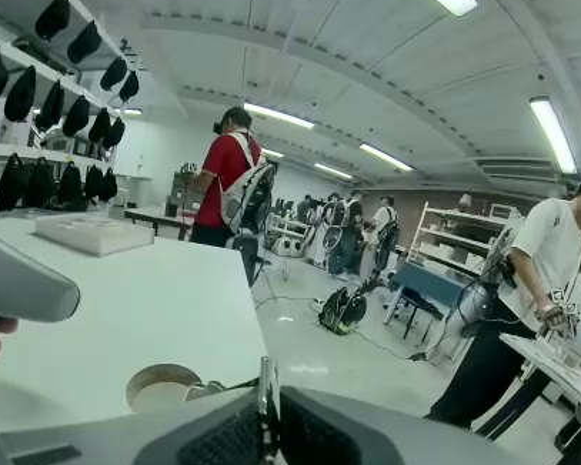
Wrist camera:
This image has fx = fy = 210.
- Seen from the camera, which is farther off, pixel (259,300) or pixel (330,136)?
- Pixel (330,136)
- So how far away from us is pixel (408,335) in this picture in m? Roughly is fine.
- 2.1 metres
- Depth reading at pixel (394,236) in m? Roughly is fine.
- 3.6 metres
